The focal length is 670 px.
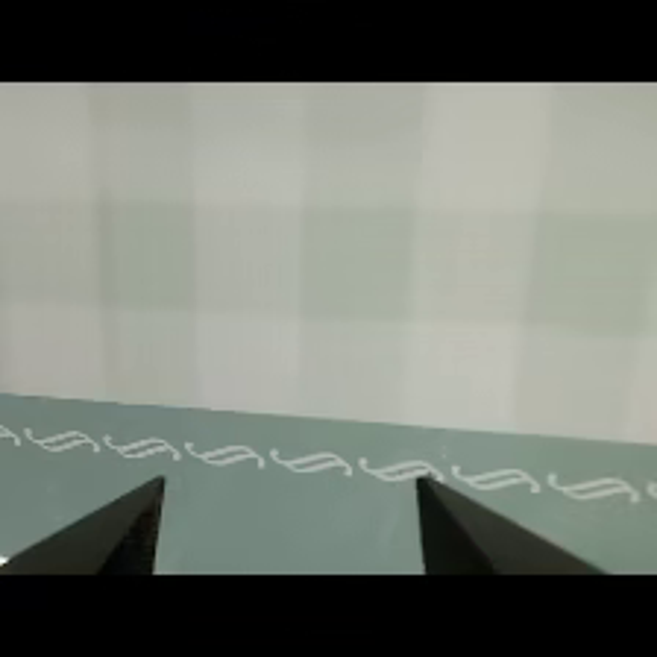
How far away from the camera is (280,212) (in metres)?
0.252

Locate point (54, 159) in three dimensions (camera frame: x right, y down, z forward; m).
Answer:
(-0.089, -0.079, 0.259)

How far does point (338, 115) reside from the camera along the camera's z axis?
0.783 feet

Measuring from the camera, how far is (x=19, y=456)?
0.301m

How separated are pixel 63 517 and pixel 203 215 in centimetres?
15.4

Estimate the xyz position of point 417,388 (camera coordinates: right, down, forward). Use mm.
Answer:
(52, 9, 262)

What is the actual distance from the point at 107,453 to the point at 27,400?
4.1cm

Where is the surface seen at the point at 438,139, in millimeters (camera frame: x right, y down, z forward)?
(54, -79, 237)

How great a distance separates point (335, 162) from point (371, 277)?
0.044 metres

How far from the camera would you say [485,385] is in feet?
0.844

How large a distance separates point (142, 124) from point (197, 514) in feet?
0.535

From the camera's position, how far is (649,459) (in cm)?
25.7

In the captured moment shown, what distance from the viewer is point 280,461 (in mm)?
282

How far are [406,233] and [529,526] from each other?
0.128m

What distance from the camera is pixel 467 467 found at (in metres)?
0.269

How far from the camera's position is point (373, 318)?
0.257 m

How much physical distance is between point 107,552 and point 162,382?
13.8 cm

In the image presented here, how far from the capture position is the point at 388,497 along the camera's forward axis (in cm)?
27.9
